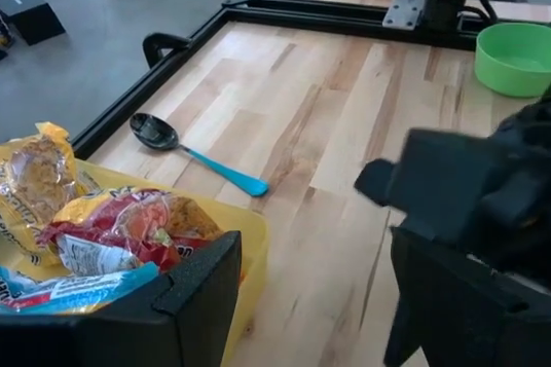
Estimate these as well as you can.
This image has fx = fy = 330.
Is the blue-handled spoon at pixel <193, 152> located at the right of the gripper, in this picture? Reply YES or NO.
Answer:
NO.
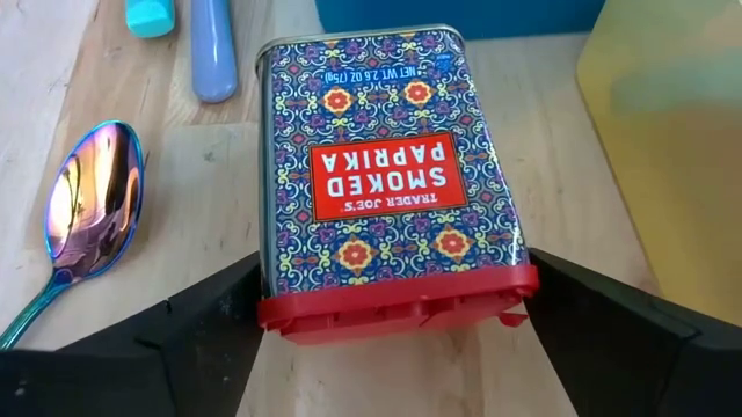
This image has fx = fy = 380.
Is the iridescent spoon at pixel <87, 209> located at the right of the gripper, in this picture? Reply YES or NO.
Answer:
NO.
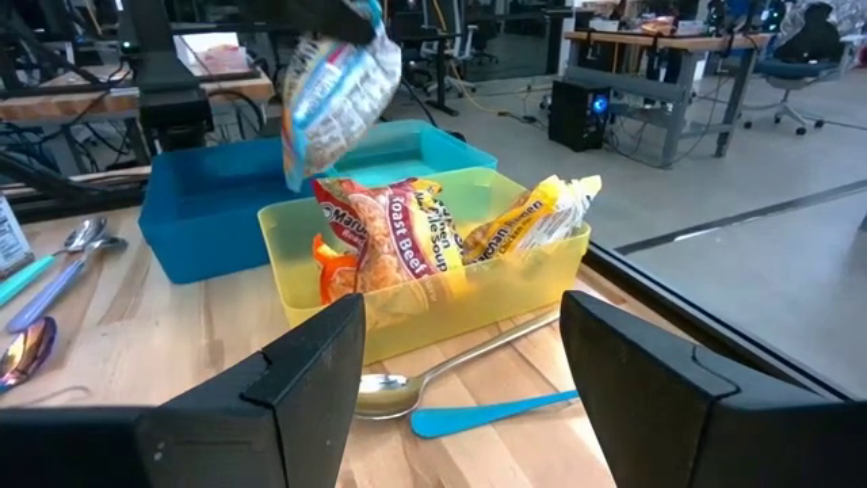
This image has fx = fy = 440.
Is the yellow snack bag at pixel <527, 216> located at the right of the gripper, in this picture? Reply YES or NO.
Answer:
YES.
